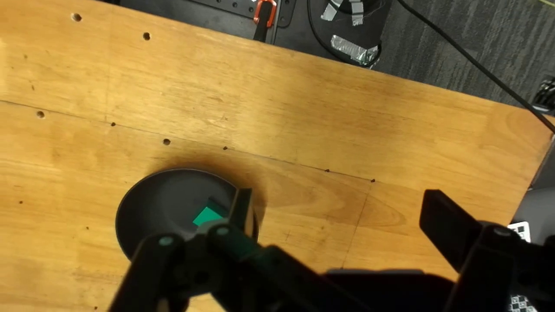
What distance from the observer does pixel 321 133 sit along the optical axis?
426mm

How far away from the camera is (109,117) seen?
1.344 ft

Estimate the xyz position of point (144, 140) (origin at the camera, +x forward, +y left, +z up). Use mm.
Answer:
(421, 178, 23)

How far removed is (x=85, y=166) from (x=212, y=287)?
0.40 metres

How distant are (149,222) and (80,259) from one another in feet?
0.47

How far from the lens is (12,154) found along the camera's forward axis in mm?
421

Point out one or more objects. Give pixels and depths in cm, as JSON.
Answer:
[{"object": "table", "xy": [303, 117], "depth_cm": 41.9}, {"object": "blue block", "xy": [207, 216], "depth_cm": 42.4}, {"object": "black bowl", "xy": [156, 199], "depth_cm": 43.0}]

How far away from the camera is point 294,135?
1.398ft

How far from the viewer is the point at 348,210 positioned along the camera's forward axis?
46.4 centimetres

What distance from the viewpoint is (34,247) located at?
1.535 feet

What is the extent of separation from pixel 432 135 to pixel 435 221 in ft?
1.06

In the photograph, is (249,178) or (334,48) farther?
(334,48)

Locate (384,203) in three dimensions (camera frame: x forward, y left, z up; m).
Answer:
(0.463, -0.155, -0.067)

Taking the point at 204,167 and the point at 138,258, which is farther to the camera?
the point at 204,167

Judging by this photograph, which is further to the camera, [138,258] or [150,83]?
[150,83]

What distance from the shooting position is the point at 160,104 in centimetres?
40.7

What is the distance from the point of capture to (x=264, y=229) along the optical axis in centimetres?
47.0

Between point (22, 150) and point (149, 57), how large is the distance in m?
0.21
